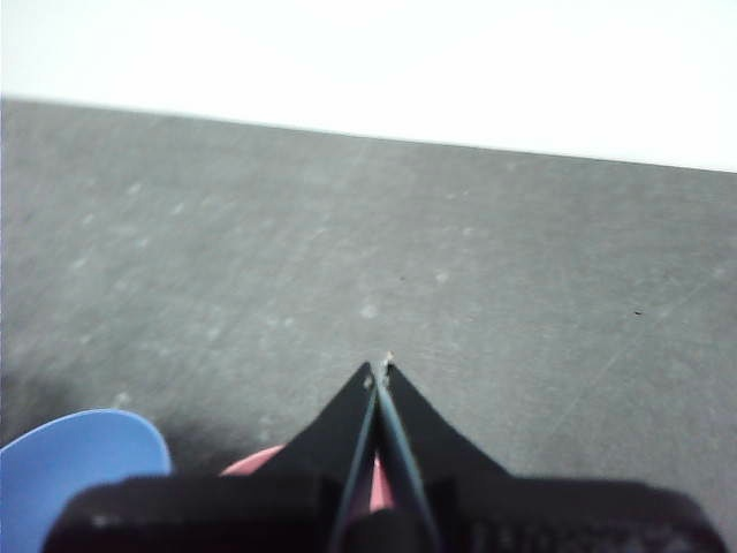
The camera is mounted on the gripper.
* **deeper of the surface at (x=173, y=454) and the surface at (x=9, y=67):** the surface at (x=9, y=67)
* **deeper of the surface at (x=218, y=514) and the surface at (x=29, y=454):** the surface at (x=29, y=454)
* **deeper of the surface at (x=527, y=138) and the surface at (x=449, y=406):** the surface at (x=527, y=138)
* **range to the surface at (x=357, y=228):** 0.600 m
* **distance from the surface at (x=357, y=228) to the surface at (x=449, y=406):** 0.254 m
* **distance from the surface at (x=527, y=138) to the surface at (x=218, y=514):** 0.729 m
